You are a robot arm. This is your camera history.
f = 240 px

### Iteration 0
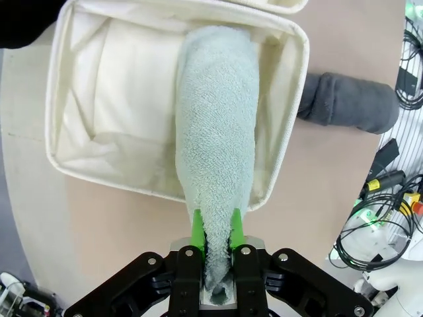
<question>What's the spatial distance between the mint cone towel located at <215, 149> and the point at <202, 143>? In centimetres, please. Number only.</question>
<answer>0.9</answer>
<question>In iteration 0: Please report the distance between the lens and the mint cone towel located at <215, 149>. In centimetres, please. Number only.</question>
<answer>15.6</answer>
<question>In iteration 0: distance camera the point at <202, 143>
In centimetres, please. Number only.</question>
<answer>15.8</answer>

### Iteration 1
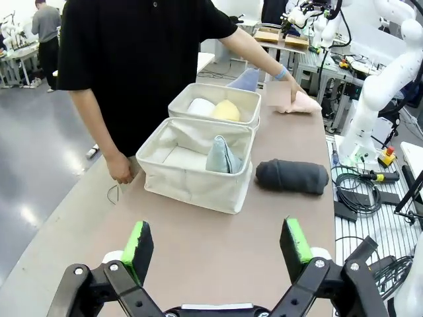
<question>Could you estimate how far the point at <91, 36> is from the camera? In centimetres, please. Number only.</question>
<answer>54.9</answer>
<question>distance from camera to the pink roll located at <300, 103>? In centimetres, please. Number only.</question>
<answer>99.3</answer>
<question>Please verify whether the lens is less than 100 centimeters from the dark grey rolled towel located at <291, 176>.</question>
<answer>yep</answer>
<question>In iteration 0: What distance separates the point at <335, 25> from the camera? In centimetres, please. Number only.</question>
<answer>32.1</answer>

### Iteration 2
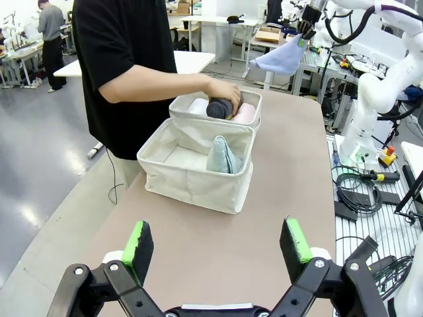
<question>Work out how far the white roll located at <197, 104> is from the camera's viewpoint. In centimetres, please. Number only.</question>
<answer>88.7</answer>
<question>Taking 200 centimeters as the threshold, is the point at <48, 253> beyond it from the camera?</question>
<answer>nope</answer>
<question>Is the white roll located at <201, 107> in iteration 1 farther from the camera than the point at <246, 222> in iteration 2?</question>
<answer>yep</answer>
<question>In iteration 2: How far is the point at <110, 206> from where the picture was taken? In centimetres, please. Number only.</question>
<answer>167.8</answer>
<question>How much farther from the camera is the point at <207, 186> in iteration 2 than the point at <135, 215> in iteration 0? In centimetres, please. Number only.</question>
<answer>14.1</answer>
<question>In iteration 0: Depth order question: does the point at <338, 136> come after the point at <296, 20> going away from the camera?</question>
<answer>yep</answer>
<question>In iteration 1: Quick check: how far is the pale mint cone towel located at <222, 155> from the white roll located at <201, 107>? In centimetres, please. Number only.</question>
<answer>38.8</answer>
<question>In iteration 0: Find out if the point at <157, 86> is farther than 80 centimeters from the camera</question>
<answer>nope</answer>
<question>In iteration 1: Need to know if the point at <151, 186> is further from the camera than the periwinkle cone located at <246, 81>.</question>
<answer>nope</answer>
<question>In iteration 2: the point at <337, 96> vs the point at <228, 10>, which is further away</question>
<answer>point at <228, 10></answer>
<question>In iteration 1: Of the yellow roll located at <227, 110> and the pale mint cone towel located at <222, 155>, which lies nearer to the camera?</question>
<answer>pale mint cone towel</answer>
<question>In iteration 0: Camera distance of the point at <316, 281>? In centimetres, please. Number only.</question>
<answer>8.5</answer>
